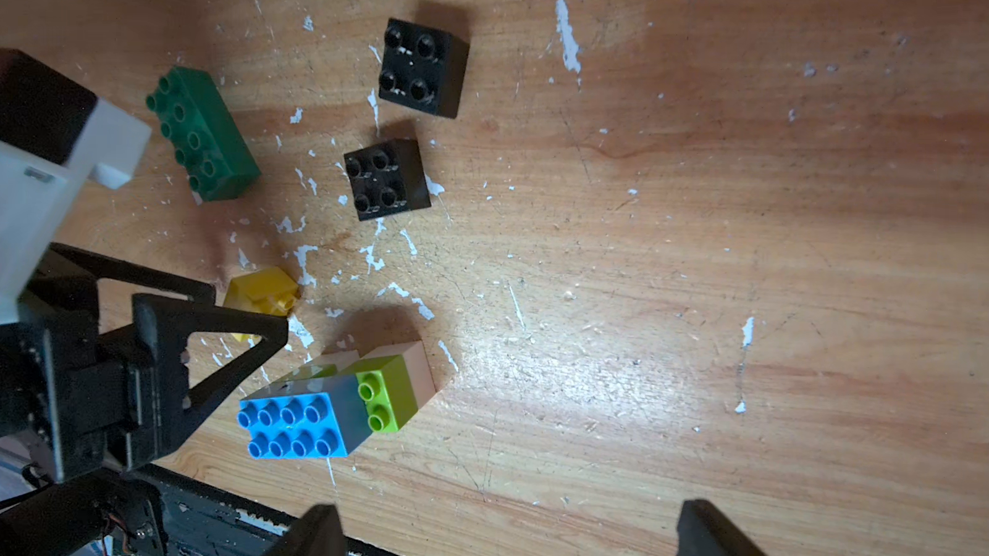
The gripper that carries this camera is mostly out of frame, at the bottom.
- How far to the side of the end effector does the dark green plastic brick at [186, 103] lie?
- Left: 184 millimeters
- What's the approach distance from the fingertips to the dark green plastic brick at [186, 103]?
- 188 millimeters
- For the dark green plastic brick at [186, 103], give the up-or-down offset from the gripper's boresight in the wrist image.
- Up: 70 millimeters
